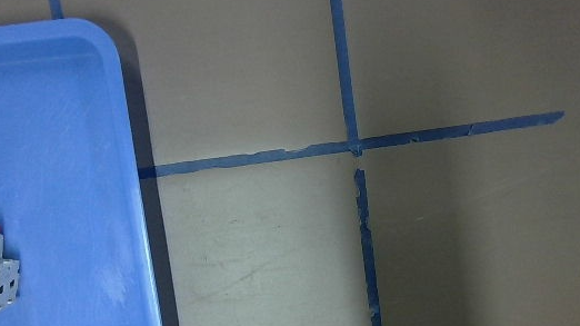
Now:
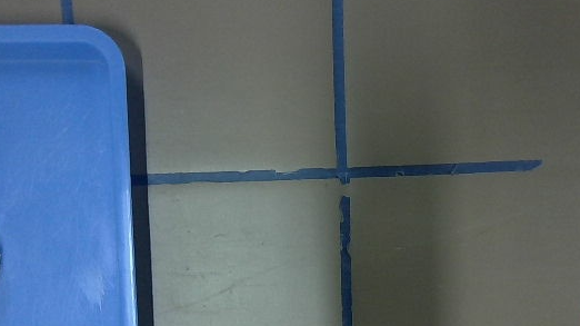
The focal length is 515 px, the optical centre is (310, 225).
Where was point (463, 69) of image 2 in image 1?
[473, 22]
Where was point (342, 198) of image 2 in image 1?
[356, 172]
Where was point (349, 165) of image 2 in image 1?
[360, 136]
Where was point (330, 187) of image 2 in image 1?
[343, 161]
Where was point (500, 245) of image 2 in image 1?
[527, 205]
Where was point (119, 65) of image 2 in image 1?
[113, 56]
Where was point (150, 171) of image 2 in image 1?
[157, 163]
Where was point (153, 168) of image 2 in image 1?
[160, 159]
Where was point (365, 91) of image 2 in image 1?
[370, 57]
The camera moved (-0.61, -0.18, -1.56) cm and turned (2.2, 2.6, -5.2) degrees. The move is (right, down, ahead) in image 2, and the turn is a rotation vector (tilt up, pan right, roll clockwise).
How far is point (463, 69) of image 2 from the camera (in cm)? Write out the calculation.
In image 1: (473, 22)
Lens distortion: small
Corrected for the turn = (473, 22) rotated by (-2.2, -2.6, 5.2) degrees = (462, 61)
Disparity in y = 61 - 69 = -8 px, too small to triangulate
Depth: about 46.6 cm
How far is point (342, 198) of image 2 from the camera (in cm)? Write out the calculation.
In image 1: (356, 172)
Lens distortion: small
Corrected for the turn = (356, 172) rotated by (-2.2, -2.6, 5.2) degrees = (336, 195)
Disparity in x = 336 - 342 = -6 px, too small to triangulate
Depth: about 48.3 cm
